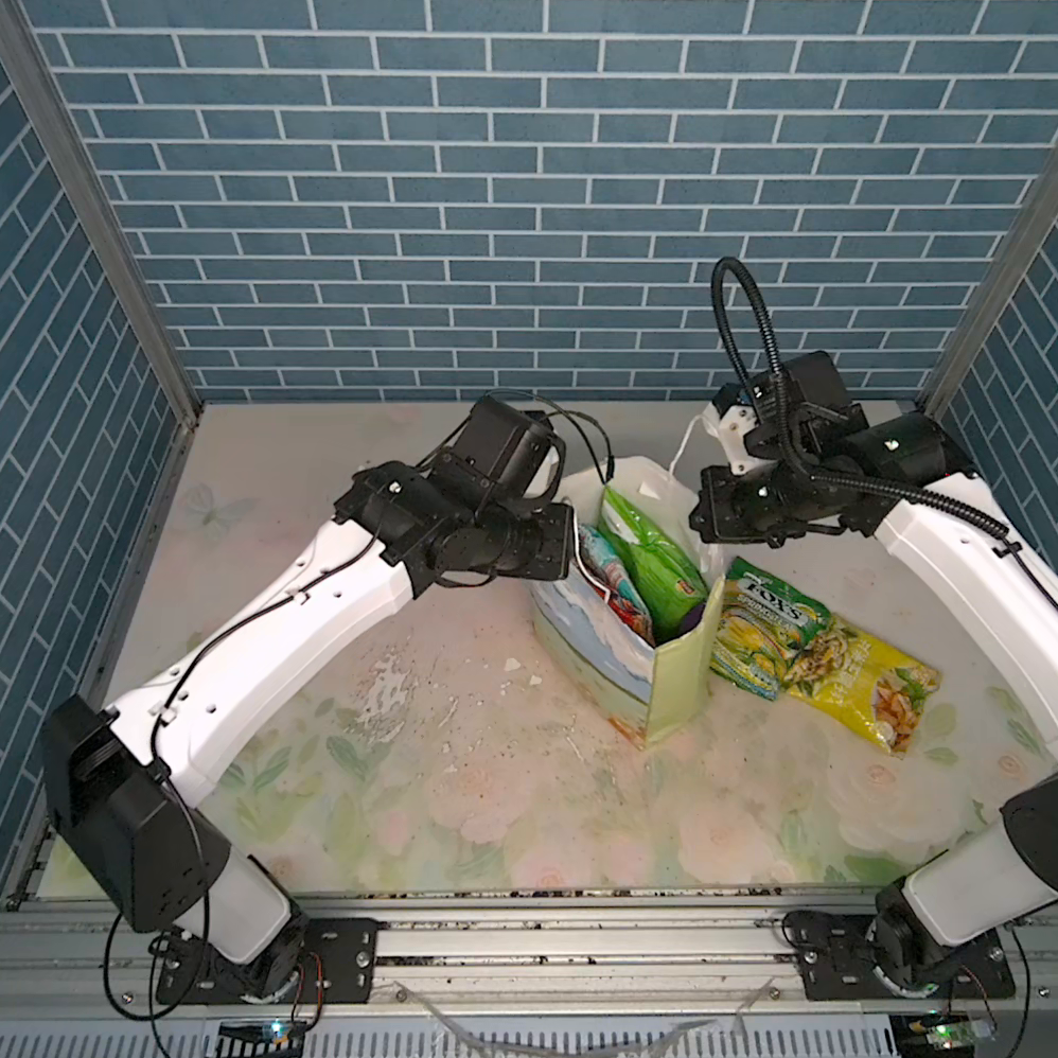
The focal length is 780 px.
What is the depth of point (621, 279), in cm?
109.4
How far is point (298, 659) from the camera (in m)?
0.465
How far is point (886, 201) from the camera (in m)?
1.004
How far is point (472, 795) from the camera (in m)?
0.857
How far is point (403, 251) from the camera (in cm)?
105.8
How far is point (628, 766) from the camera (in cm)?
88.1
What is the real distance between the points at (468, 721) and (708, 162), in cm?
73.6
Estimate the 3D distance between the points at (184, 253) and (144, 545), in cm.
41.7
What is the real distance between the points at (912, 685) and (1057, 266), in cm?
56.6
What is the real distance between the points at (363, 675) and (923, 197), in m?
0.925
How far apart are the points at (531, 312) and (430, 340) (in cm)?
16.4
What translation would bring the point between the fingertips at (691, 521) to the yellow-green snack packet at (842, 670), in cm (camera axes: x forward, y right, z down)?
12.4, 20.1, 18.2
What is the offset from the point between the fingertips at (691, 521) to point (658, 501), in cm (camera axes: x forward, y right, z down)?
5.5, -2.4, -1.7
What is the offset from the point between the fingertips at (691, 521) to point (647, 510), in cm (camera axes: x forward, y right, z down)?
7.8, -3.3, -0.7
